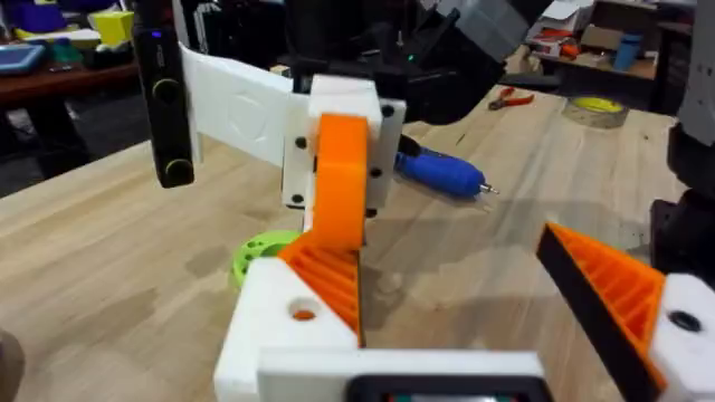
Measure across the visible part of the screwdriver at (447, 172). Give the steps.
True span ≈ 4.7 cm
Edges: (441, 192), (453, 157)
Span in the image = sqrt((453 - 441)^2 + (192 - 157)^2) = 37 px
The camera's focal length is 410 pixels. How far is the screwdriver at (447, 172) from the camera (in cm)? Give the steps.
Distance from the camera = focal length * true span / span in the image = 410 * 4.7 / 37 = 52.1 cm
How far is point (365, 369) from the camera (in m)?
0.103
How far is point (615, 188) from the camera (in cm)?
56.2
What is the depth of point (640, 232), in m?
0.478
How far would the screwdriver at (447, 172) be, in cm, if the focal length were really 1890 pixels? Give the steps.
Distance from the camera = focal length * true span / span in the image = 1890 * 4.7 / 37 = 240.1 cm
